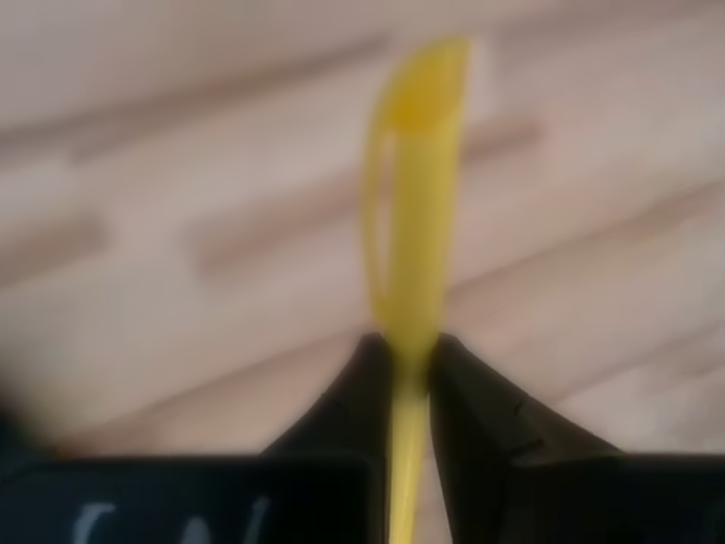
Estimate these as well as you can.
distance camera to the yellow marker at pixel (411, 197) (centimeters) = 8.7
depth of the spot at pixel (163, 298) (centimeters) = 25.3
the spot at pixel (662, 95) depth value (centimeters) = 28.7
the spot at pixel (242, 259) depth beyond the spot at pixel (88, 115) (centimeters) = 4.8
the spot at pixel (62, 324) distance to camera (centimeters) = 24.3
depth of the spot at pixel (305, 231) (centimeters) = 26.0
